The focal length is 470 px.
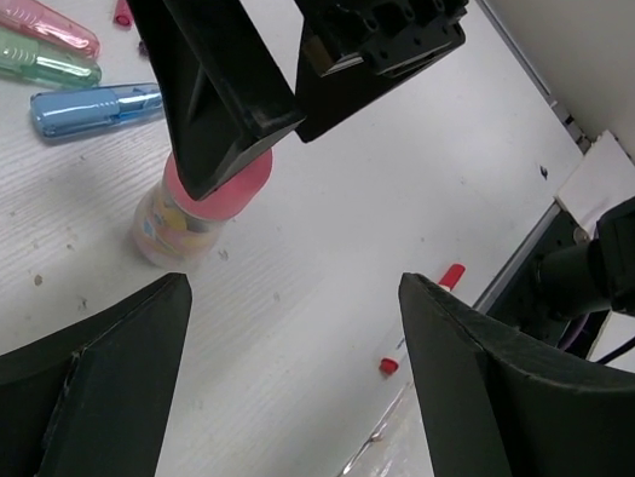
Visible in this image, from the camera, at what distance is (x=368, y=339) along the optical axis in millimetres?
350

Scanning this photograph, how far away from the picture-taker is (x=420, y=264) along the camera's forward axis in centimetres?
39.8

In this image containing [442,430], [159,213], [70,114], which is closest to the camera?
[442,430]

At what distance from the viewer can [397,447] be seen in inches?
13.03

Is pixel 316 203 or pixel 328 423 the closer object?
pixel 328 423

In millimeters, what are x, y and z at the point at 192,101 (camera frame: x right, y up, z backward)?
(-39, 43, -147)

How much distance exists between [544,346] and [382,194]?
0.32m

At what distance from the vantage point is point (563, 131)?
581 millimetres

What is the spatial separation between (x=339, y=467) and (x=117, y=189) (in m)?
0.23

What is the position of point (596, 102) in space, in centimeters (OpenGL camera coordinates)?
(36.8, 18.0, -62.0)

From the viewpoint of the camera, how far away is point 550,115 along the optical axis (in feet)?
1.90

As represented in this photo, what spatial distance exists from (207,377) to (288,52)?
0.886 feet

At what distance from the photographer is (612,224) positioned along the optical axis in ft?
1.22

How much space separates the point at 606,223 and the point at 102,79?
1.284 feet

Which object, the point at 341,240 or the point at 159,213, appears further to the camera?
the point at 341,240

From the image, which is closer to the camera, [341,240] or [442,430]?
[442,430]

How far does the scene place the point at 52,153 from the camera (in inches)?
11.03

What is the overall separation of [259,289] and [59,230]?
127mm

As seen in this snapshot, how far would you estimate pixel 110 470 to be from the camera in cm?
9.2

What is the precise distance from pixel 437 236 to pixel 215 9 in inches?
13.14

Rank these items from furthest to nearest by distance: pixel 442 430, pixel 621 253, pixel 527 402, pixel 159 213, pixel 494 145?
pixel 494 145, pixel 621 253, pixel 159 213, pixel 442 430, pixel 527 402

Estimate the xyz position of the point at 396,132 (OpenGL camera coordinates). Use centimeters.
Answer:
(7.2, 9.7, -43.3)

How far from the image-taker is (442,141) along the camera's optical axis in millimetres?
461
